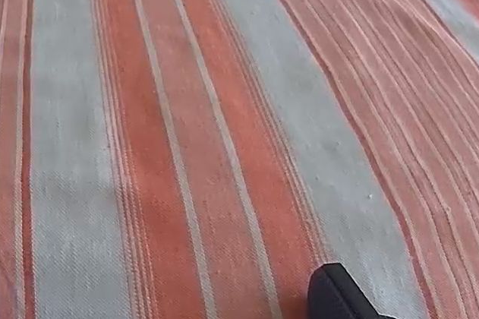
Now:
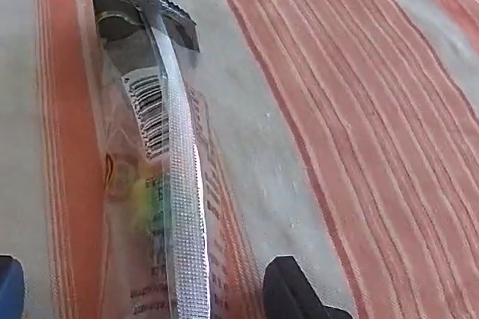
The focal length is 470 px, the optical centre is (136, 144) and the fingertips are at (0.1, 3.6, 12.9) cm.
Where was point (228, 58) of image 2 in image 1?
[323, 127]
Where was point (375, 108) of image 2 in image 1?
[470, 186]
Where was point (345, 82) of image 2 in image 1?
[441, 157]
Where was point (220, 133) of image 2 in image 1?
[324, 219]
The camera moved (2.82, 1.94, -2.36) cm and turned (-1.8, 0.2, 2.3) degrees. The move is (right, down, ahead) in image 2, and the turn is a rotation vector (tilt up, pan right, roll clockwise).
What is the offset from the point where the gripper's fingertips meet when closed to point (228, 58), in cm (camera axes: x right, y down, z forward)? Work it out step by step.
In image 1: (323, 127)
Lens distortion: too large to triangulate
Depth by eye ≈ 17.5 cm
Right of the camera = (x − centre x) × depth ÷ focal length = (228 − 136) × 17.5 ÷ 470 = 3.4 cm
Down from the camera = (y − centre y) × depth ÷ focal length = (58 − 144) × 17.5 ÷ 470 = -3.2 cm
From the fingertips = (right, down, depth) − fingertips = (3.4, -3.2, 17.5) − (0.1, 3.6, 12.9) = (3.3, -6.8, 4.6) cm
Between the fingers? no
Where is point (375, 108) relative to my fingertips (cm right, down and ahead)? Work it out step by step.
In image 1: (470, 186)
Lens distortion: too large to triangulate
Depth by eye ≈ 15.7 cm
Right of the camera ≈ 8.8 cm
Down from the camera ≈ -1.3 cm
From the fingertips = (right, down, depth) − fingertips = (8.8, -1.3, 15.7) − (0.1, 3.6, 12.9) = (8.7, -4.9, 2.8) cm
Between the fingers? no
